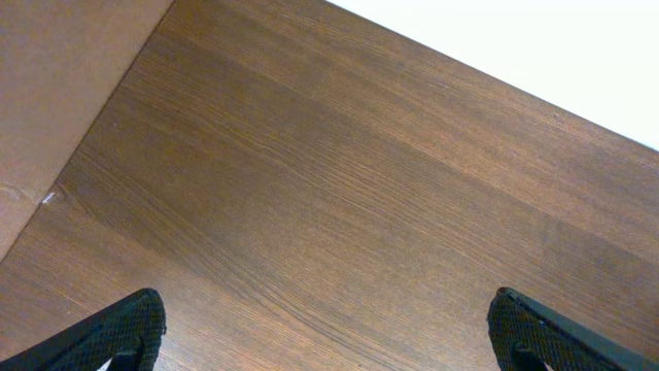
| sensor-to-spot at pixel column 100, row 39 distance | 18.5 inches |
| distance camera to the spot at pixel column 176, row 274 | 16.7 inches |
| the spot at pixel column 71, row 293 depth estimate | 16.5 inches |
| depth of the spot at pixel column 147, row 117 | 18.1 inches |
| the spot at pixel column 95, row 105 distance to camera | 18.1 inches |
